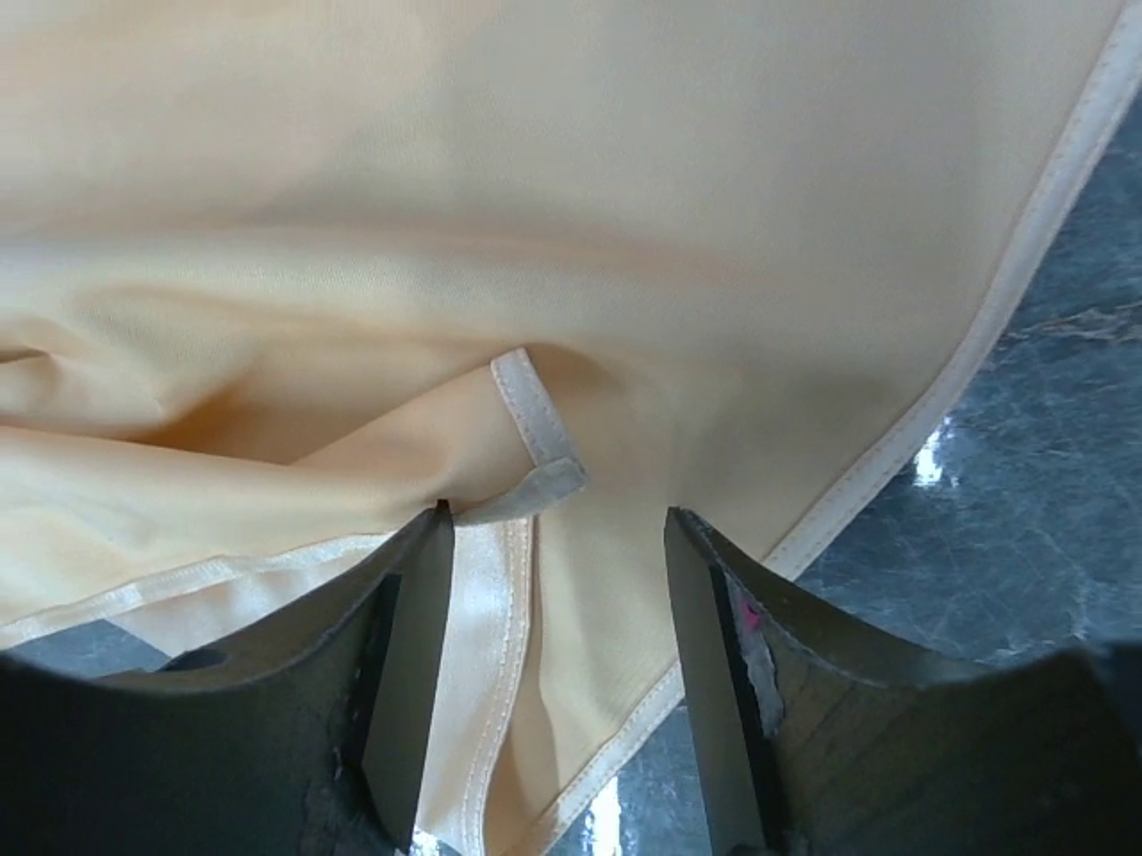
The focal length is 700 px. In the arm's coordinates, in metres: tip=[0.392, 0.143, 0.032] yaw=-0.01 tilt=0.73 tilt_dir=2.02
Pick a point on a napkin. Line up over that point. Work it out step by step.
Napkin: at (589, 214)
Going straight down, the gripper lands at: (587, 501)
Gap right in the image ≈ 0.001 m
Gap up in the image ≈ 0.065 m
Image right, in the arm's axes = (cos(yaw), sin(yaw)) = (cos(-0.01), sin(-0.01)) = (1.000, -0.010)
Image up, in the arm's axes = (-sin(yaw), cos(yaw)) = (0.010, 1.000)
Move = gap right · image right + gap up · image up = 0.001 · (1.000, -0.010) + 0.065 · (0.010, 1.000) = (0.002, 0.065) m
Goal = tip + move = (0.392, 0.143) + (0.002, 0.065) = (0.394, 0.208) m
Distance to move = √(0.002² + 0.065²) = 0.065 m
Lined up before moving (within 0.02 m)? 0.065 ≥ 0.02, so no
